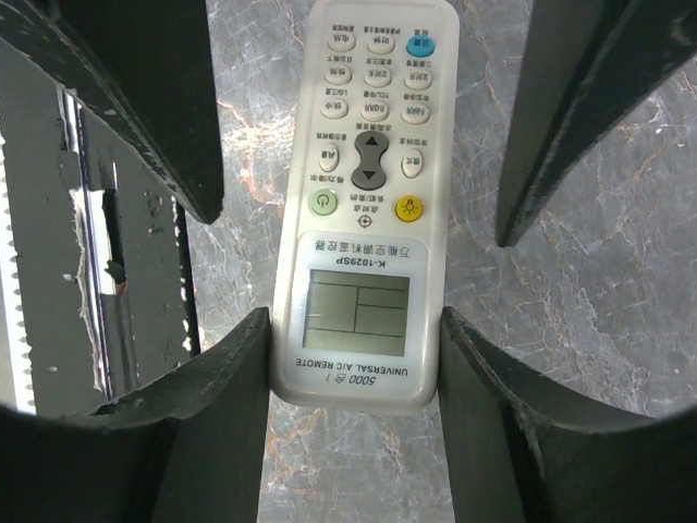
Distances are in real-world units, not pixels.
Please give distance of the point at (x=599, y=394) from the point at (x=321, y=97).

roughly 0.255 m

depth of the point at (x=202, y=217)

roughly 0.142 m

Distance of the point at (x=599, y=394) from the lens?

roughly 0.287 m

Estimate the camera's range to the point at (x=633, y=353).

roughly 0.284 m

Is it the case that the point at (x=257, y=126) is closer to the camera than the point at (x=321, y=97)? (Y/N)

N

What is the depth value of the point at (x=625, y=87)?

roughly 0.077 m

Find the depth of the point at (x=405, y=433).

roughly 0.300 m

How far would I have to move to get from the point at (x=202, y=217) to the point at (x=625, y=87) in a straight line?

roughly 0.112 m

